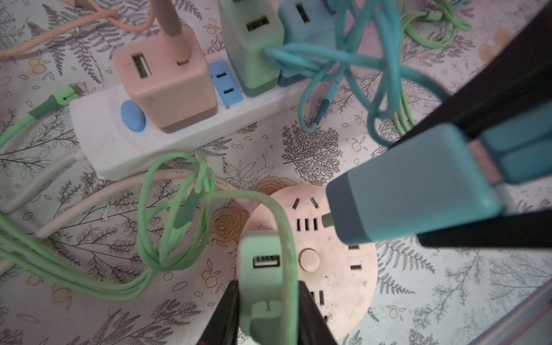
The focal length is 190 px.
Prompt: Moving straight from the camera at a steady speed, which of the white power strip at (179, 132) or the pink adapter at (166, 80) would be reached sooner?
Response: The pink adapter.

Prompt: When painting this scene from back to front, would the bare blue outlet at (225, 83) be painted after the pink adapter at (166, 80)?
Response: No.

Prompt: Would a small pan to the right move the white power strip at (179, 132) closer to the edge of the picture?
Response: Yes.

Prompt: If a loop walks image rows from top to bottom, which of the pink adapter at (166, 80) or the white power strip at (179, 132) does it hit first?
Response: The pink adapter.

